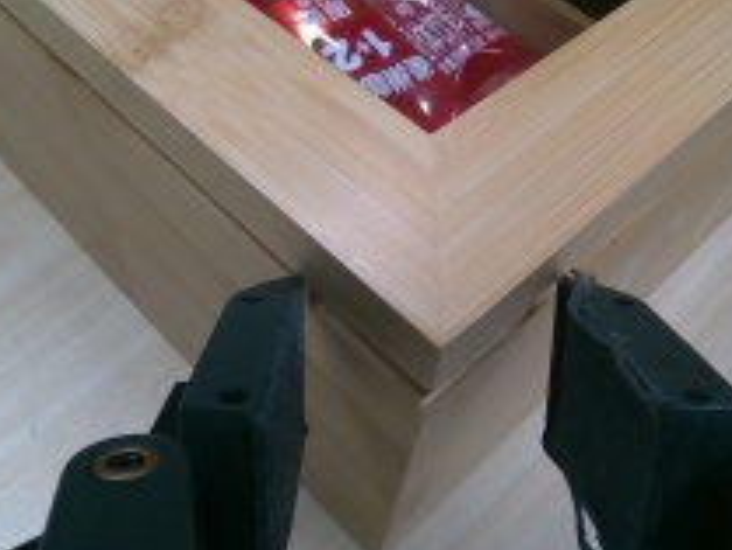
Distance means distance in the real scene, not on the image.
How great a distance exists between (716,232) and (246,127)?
0.17 m

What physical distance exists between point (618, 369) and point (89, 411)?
0.13 metres

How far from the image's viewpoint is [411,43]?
0.14m

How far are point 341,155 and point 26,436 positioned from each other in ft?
0.38

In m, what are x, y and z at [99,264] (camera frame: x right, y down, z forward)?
(-0.067, -0.003, 0.191)

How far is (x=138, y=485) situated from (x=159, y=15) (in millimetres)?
65

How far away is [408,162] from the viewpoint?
0.09 meters

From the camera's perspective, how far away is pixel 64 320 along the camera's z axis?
185 mm

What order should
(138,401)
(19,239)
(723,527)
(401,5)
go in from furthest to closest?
(19,239) → (138,401) → (401,5) → (723,527)

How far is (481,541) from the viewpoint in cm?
15.9

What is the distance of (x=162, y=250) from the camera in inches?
5.55

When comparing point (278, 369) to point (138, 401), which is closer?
point (278, 369)

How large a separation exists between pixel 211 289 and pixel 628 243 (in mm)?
68

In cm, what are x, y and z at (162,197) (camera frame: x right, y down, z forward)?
(-3.1, -1.2, 11.7)

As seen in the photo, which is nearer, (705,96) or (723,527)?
(723,527)

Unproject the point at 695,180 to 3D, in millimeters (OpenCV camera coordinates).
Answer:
(56, -16, 130)

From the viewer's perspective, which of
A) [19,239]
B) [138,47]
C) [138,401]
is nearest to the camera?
[138,47]

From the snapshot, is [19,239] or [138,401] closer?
[138,401]

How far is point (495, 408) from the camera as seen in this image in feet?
0.42

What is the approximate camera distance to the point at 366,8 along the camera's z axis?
0.473 ft

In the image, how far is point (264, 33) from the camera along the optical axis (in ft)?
0.33

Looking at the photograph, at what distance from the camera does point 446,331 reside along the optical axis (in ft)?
0.26
